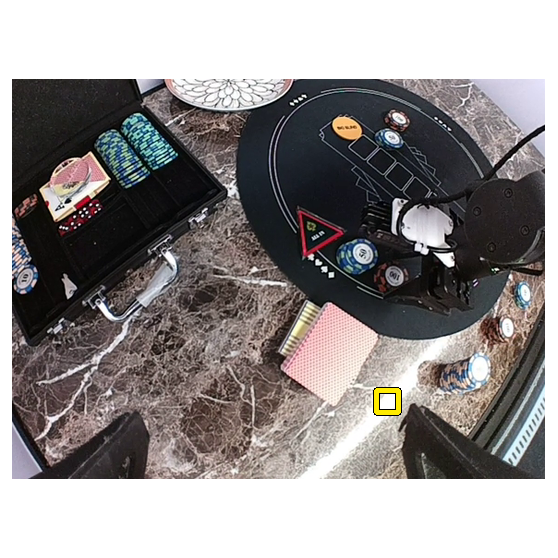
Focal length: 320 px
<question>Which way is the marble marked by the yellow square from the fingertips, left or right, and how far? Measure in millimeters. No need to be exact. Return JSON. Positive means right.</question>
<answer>{"right_mm": 137}</answer>
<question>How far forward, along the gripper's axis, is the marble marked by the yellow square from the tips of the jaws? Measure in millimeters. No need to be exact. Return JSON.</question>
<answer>{"value_mm": 176}</answer>
